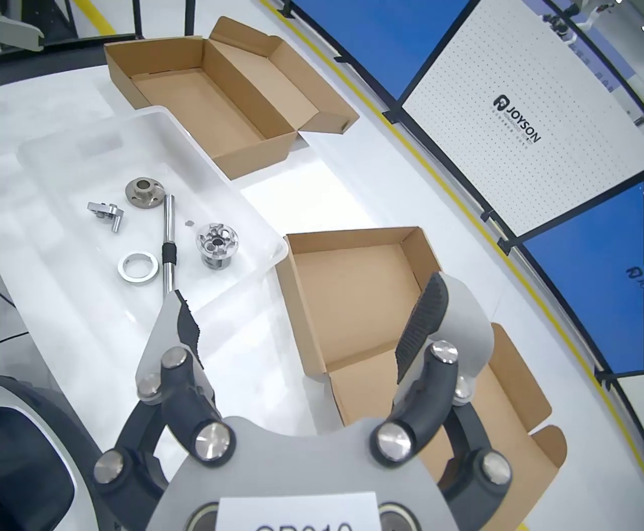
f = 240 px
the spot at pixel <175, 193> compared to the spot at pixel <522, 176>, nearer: spot at pixel <175, 193>
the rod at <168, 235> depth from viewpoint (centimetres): 34.9
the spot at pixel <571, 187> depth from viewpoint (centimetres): 132.5
